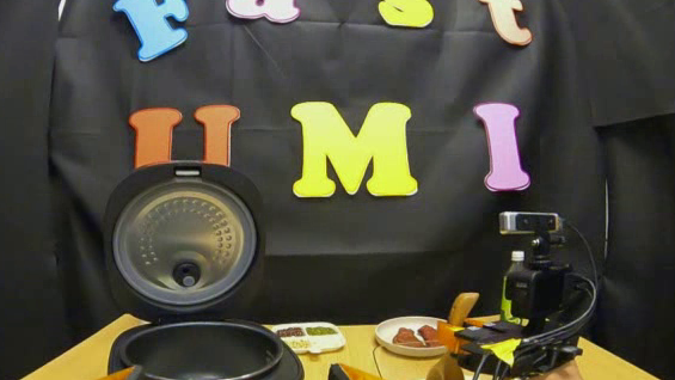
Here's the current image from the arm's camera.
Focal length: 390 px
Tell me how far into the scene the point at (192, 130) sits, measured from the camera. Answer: Approximately 997 mm.
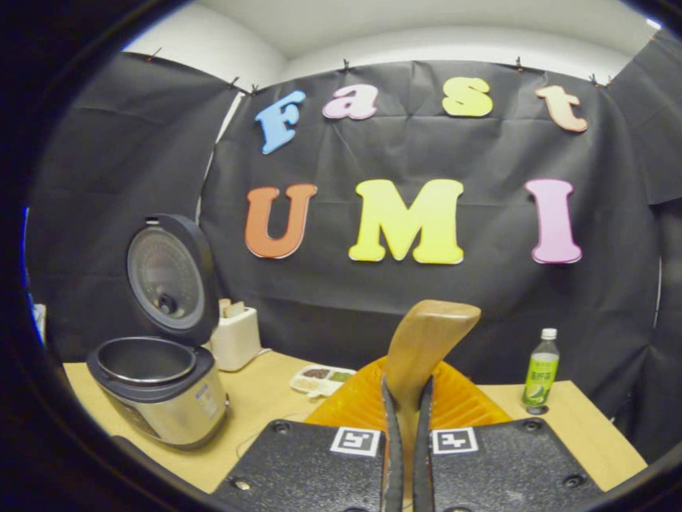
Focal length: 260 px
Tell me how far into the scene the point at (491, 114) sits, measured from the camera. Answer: Approximately 676 mm.
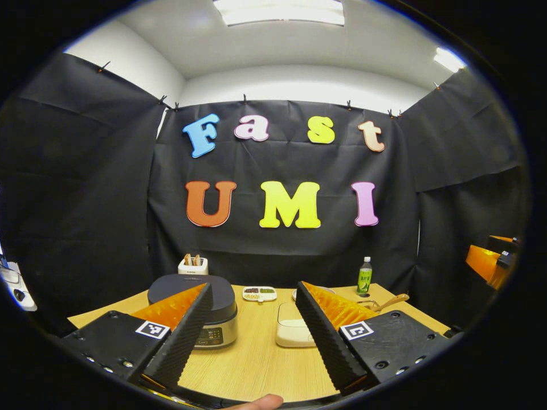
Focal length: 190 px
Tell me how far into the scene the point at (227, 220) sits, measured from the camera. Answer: Approximately 1010 mm.
